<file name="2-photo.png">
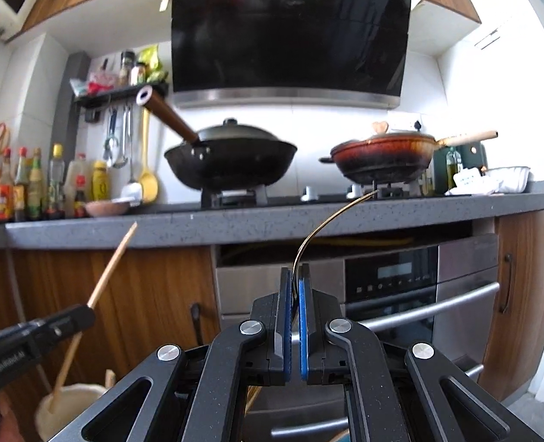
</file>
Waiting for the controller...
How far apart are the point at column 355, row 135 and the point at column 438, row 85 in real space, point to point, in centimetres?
60 centimetres
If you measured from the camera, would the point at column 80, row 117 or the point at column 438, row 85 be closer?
The point at column 80, row 117
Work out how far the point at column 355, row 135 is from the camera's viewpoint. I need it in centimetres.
99 centimetres
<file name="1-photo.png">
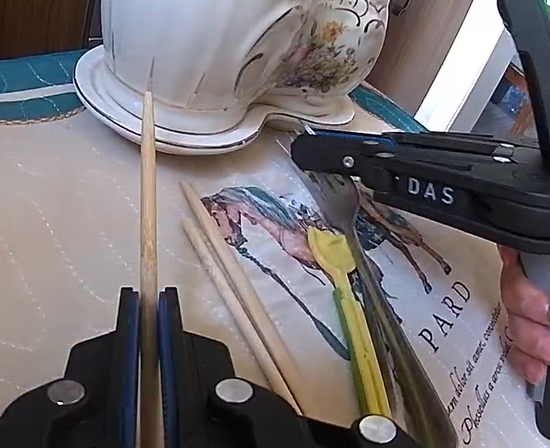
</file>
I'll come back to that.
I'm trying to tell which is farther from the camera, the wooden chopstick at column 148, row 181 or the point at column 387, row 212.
The point at column 387, row 212
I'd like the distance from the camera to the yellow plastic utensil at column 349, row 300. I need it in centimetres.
19 centimetres
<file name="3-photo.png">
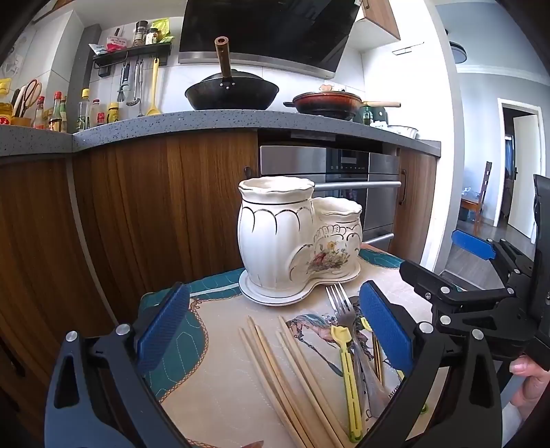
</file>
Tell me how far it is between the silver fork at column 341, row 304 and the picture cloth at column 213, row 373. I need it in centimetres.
18 centimetres
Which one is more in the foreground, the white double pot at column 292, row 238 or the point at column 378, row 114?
The white double pot at column 292, row 238
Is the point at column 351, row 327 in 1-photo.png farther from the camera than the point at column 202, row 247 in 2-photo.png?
Nope
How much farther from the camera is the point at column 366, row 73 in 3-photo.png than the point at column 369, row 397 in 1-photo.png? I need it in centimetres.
97 centimetres
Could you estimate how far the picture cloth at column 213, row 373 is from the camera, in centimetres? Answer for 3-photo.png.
16 centimetres
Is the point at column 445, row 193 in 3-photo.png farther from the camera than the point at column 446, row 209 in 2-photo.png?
Yep
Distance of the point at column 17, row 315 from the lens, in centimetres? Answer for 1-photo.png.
13 centimetres
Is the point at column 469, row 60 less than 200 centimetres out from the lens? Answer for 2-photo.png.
Yep
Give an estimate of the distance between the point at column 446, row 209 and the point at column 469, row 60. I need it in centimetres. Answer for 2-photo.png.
99 centimetres
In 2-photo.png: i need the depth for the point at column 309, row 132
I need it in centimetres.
97 centimetres
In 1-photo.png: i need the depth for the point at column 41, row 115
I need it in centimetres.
20 centimetres
